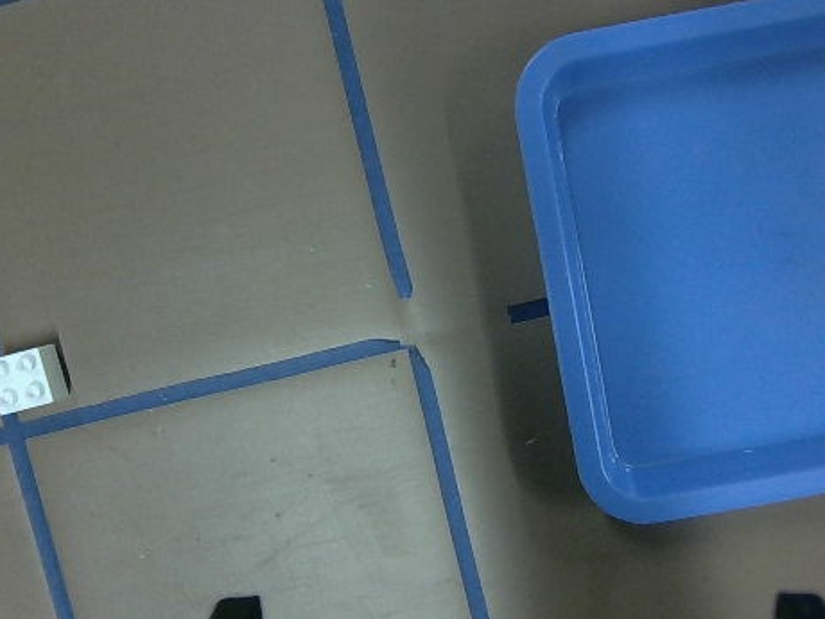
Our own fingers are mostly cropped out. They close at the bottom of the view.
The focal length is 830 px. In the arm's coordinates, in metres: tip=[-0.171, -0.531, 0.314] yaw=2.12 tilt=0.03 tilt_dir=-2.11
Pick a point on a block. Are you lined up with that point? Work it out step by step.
Block: pixel (26, 381)
Where the gripper would land: (488, 359)
Error right in the picture ≈ -0.269 m
Error up in the picture ≈ -0.011 m
Picture right, in the arm's axes = (cos(yaw), sin(yaw)) = (cos(2.12), sin(2.12)) = (-0.522, 0.853)
Picture up, in the arm's axes = (-sin(yaw), cos(yaw)) = (-0.853, -0.522)
Move = error right × picture right + error up × picture up = -0.269 × (-0.522, 0.853) + (-0.011) × (-0.853, -0.522) = (0.150, -0.224) m
Goal = tip + move = (-0.171, -0.531) + (0.150, -0.224) = (-0.021, -0.755) m
Length of the move = √(0.150² + (-0.224)²) = 0.270 m
Lined up (within 0.02 m)? 0.270 ≥ 0.02, so no
